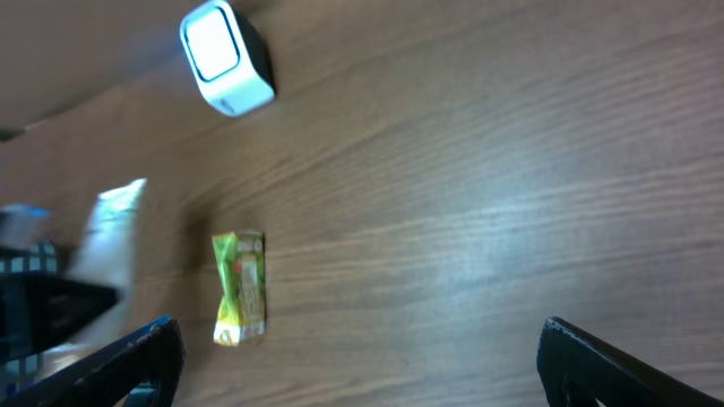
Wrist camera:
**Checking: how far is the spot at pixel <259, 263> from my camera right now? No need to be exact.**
47 cm, roughly.

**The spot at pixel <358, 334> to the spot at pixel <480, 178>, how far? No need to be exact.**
~22 cm

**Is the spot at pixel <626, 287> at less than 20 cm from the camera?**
no

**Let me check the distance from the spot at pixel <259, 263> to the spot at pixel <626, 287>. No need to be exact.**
Close to 40 cm.

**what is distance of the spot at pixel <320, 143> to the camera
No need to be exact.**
Roughly 48 cm.

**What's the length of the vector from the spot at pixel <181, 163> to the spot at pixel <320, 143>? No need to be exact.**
Somewhere around 25 cm.

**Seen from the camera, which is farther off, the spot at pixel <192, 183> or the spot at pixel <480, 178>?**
I think the spot at pixel <192, 183>.

